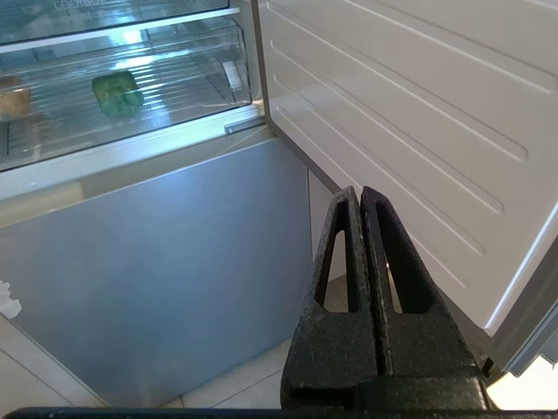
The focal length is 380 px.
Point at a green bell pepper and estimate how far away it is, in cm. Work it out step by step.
Location: (117, 93)
Edge pixels: (98, 102), (137, 87)
Span in the image = sqrt((137 - 98)^2 + (102 - 87)^2) = 42 px
Actual span ≈ 6.6 cm
Distance from the camera = focal length * actual span / span in the image = 380 * 6.6 / 42 = 59.7 cm
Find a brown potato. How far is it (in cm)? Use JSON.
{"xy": [8, 100], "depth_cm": 55.9}
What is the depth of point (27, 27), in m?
0.532
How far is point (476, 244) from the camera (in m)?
0.362
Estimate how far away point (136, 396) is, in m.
1.035
